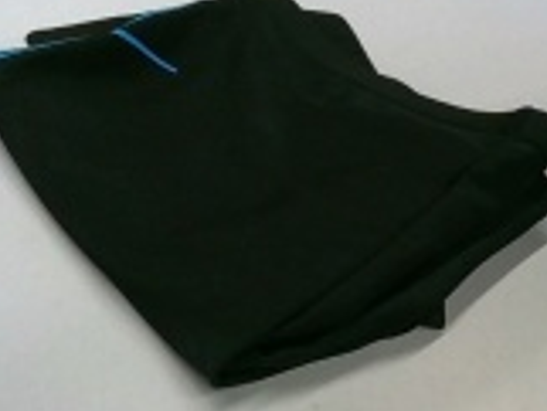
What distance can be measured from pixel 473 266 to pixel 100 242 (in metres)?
0.139

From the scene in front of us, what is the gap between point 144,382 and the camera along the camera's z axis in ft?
0.776

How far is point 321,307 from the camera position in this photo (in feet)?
0.796

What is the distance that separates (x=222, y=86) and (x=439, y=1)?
0.246 metres

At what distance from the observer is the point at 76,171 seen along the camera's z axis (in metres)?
0.289

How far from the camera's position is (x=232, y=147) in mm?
305

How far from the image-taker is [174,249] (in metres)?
0.265

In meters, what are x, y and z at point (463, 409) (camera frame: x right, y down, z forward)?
(0.063, 0.067, 0.251)

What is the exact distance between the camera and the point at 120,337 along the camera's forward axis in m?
0.247

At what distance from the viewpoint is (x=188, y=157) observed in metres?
0.300

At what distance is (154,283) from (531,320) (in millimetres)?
145

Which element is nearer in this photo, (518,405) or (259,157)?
(518,405)

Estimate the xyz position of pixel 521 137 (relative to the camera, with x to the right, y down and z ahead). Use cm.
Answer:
(10.2, -2.8, 30.2)

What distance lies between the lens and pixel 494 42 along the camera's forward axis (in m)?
0.477

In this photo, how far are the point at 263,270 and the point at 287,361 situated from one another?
0.033 metres

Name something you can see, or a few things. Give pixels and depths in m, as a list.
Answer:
- garment [276,174]: 0.295 m

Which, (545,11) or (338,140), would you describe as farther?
(545,11)

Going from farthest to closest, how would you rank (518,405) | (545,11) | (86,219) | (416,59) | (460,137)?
(545,11)
(416,59)
(460,137)
(86,219)
(518,405)
